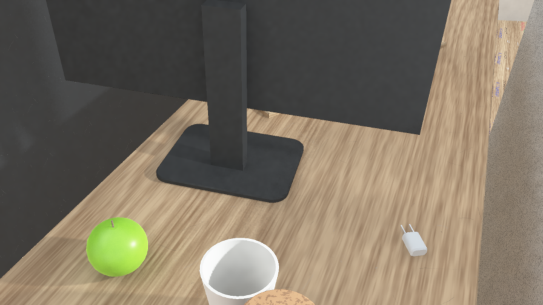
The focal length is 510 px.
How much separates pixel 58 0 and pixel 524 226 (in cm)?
95.9

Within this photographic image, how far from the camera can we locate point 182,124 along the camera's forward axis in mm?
955

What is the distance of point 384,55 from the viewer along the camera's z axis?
684 millimetres

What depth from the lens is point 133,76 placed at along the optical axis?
2.655 ft

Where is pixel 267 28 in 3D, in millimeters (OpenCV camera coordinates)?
(-5, -172, 704)

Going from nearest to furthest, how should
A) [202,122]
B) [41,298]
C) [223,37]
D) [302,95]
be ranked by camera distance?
1. [41,298]
2. [223,37]
3. [302,95]
4. [202,122]

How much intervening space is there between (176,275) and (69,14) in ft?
1.399

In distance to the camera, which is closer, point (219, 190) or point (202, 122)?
point (219, 190)

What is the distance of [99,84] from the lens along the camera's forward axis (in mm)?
836

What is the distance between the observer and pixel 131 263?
0.632 m

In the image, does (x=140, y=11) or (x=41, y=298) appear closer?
(x=41, y=298)

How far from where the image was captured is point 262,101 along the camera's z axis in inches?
30.52

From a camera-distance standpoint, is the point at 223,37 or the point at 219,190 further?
the point at 219,190

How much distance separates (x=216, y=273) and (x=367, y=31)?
1.196 ft

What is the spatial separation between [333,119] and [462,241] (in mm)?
254

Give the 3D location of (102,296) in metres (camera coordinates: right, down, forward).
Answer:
(-0.211, 0.180, 0.635)

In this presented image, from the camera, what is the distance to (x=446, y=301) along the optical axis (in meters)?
0.640

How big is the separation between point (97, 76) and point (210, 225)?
313mm

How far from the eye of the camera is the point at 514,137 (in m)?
1.433

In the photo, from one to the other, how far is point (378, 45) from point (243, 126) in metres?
0.239

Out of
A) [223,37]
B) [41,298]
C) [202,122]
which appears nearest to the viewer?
[41,298]

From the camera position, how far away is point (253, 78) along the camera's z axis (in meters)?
0.756

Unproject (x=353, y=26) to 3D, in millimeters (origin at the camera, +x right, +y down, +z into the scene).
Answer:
(108, -167, 672)
